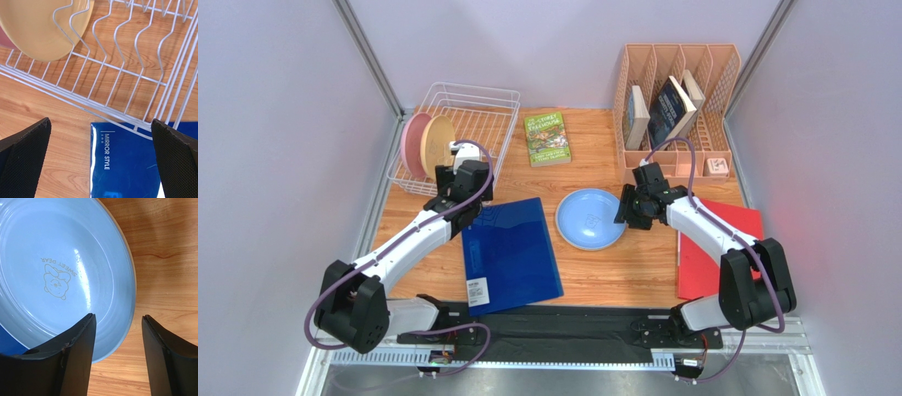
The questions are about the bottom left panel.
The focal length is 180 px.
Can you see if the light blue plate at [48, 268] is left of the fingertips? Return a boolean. true
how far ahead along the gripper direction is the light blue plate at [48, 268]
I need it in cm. ~6.7 cm
